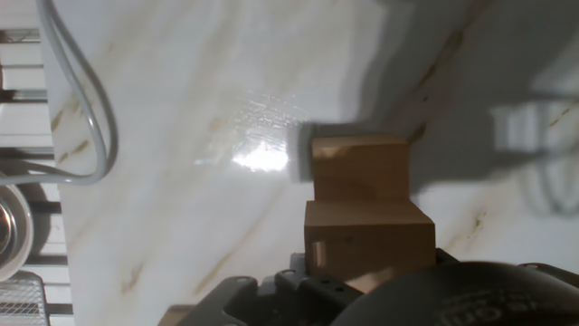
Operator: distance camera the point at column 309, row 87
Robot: 0.306 metres.
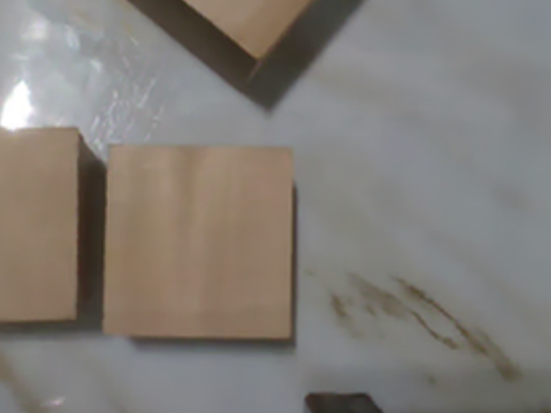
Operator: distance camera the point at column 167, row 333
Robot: 0.283 metres.
